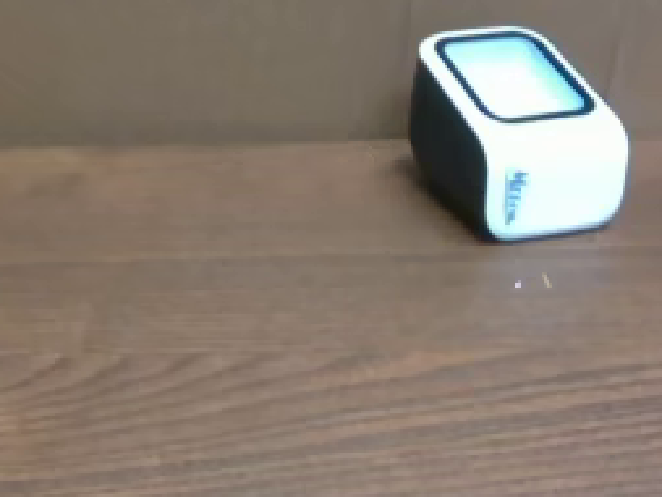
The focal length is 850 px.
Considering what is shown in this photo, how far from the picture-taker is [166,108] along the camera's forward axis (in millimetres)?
611

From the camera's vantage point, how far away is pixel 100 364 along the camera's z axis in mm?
382

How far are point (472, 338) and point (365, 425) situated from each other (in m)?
0.088

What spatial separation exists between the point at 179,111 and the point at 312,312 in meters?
0.242

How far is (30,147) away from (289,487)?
1.214 feet

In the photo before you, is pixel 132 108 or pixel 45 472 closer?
pixel 45 472

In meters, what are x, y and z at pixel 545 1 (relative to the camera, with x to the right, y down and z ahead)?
(0.140, -0.167, 0.619)

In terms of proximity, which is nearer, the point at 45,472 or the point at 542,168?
the point at 45,472

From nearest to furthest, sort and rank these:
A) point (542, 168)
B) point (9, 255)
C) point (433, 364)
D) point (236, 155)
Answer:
point (433, 364) < point (9, 255) < point (542, 168) < point (236, 155)

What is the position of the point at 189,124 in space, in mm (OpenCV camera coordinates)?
(-104, -91, 619)

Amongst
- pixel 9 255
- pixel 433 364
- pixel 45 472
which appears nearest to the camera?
pixel 45 472

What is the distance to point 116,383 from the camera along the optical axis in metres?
0.372

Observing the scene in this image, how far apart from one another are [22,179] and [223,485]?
309 millimetres

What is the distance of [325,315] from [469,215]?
0.128m

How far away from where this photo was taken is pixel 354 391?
38.7 cm

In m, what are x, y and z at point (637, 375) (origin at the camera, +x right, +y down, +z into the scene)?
(0.133, 0.057, 0.418)

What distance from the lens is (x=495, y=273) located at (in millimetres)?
488

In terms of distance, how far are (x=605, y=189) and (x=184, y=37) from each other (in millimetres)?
285

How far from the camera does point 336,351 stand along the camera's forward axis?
411 mm

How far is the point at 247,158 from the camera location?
0.597 m

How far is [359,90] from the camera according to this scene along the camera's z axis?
24.72 inches

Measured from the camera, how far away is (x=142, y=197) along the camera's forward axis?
533 mm

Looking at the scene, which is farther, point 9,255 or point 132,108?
point 132,108
